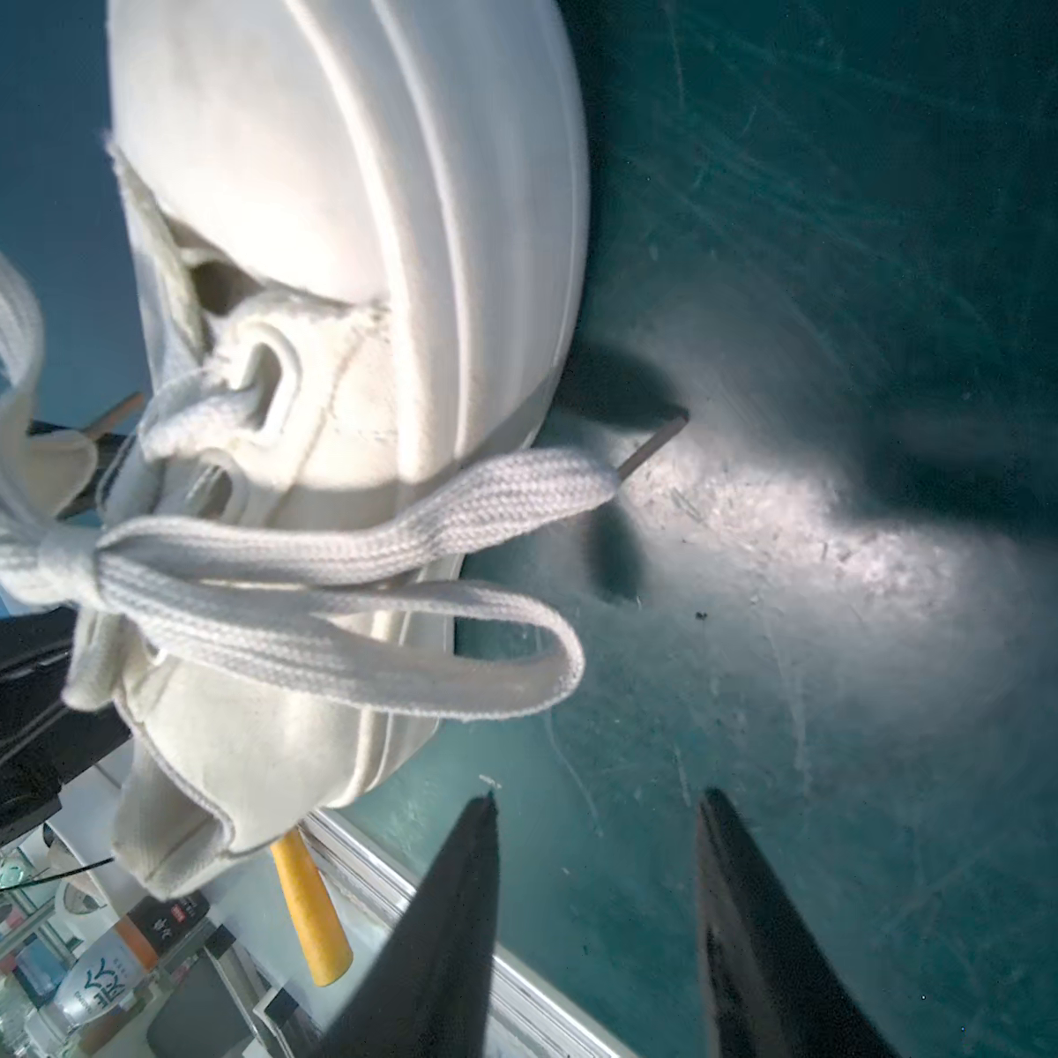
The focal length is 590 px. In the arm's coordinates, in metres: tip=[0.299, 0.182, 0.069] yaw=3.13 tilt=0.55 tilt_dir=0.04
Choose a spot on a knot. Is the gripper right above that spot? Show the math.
Knot: pixel (87, 562)
Spot straight below the gripper: (712, 605)
Offset right in the picture ≈ -0.091 m
Offset up in the picture ≈ 0.027 m
Picture right, in the arm's axes = (cos(yaw), sin(yaw)) = (cos(3.13), sin(3.13)) = (-1.000, 0.012)
Picture up, in the arm's axes = (-sin(yaw), cos(yaw)) = (-0.012, -1.000)
Move = offset right × picture right + offset up × picture up = -0.091 × (-1.000, 0.012) + 0.027 × (-0.012, -1.000) = (0.091, -0.028) m
Target = tip + move = (0.299, 0.182) + (0.091, -0.028) = (0.390, 0.154) m
Length of the move = √(0.091² + (-0.028)²) = 0.095 m
Lined up (within 0.02 m)? 0.095 ≥ 0.02, so no
